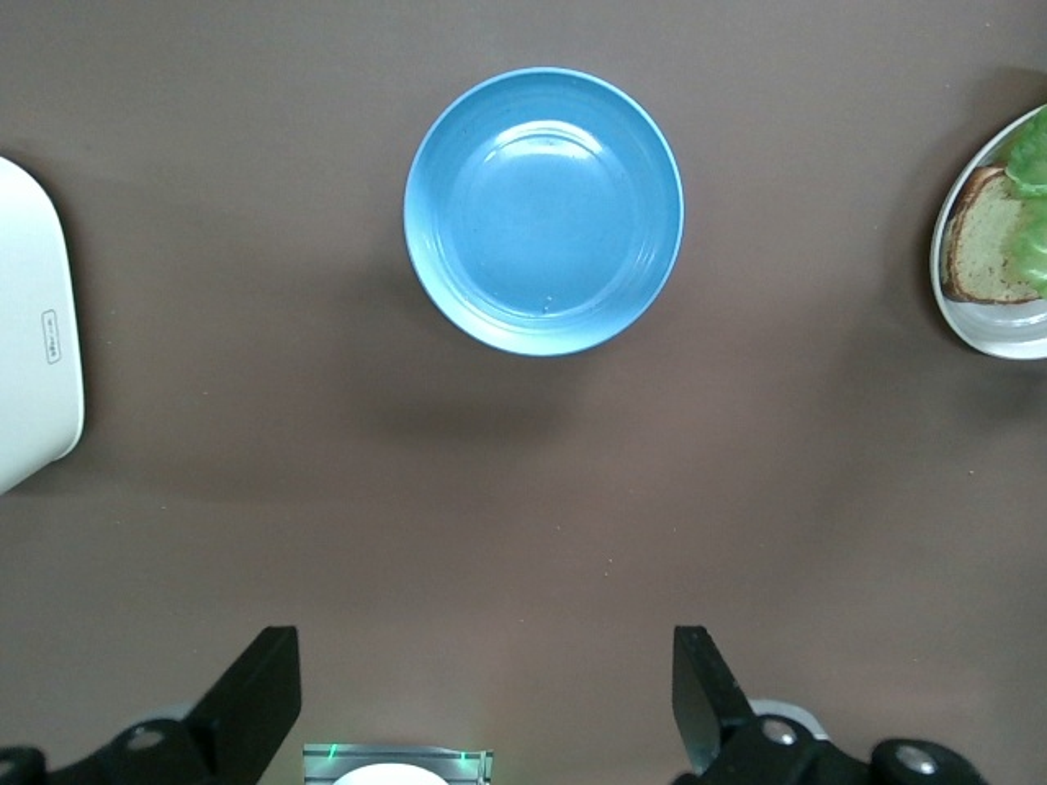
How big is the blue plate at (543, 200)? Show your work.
Physical size ≈ 19.9 cm
Edge pixels: (543, 67), (543, 354)
Size in the image = 354 − 67 = 287 px
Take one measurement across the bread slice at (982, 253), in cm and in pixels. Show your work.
Physical size ≈ 10.2 cm
Edge pixels: (969, 177), (992, 303)
Size in the image = √((992 − 969)² + (303 − 177)²) = 128 px
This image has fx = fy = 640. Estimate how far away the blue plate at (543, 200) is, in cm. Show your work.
Distance from the camera = focal length × physical size ÷ size in the image = 640 × 19.9 ÷ 287 = 44.4 cm
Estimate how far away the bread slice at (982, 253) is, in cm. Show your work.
Distance from the camera = focal length × physical size ÷ size in the image = 640 × 10.2 ÷ 128 = 51.0 cm
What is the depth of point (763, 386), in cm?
53.6
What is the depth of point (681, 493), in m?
0.569
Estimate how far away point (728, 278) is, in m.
0.500
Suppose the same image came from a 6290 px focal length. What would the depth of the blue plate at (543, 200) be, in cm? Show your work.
Distance from the camera = focal length × physical size ÷ size in the image = 6290 × 19.9 ÷ 287 = 436.1 cm
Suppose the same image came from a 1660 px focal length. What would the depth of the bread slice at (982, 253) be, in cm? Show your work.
Distance from the camera = focal length × physical size ÷ size in the image = 1660 × 10.2 ÷ 128 = 132.3 cm
